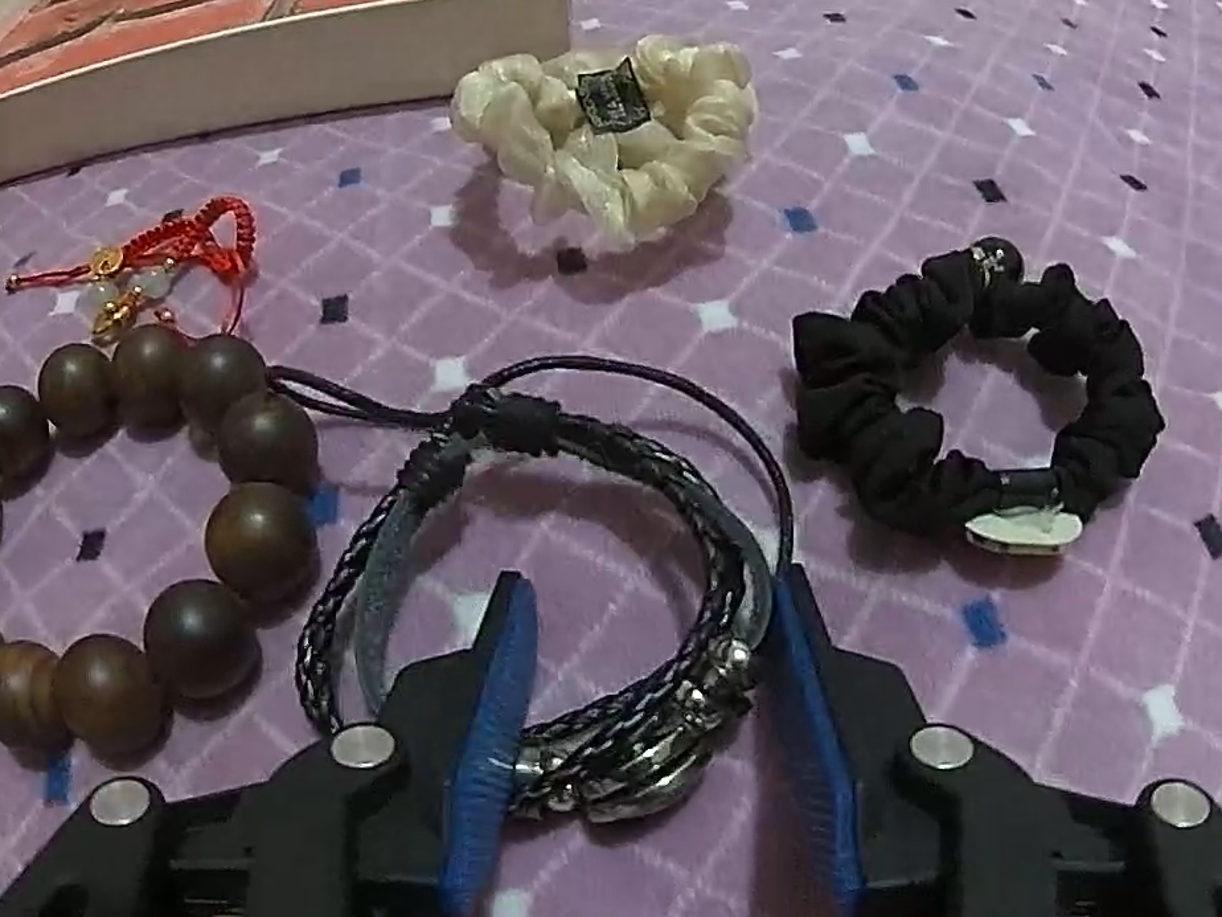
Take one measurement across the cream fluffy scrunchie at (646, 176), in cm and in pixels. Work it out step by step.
True span ≈ 5.3 cm
Opposite edges: (496, 162), (751, 125)
Span in the image = √((751 − 496)² + (162 − 125)²) = 258 px
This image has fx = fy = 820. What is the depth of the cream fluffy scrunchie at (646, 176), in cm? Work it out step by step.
Distance from the camera = focal length × true span / span in the image = 820 × 5.3 / 258 = 16.8 cm
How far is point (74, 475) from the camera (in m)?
0.142
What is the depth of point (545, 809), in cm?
10.2
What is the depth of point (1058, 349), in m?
0.144
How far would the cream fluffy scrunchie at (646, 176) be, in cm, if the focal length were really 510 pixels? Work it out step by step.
Distance from the camera = focal length × true span / span in the image = 510 × 5.3 / 258 = 10.5 cm
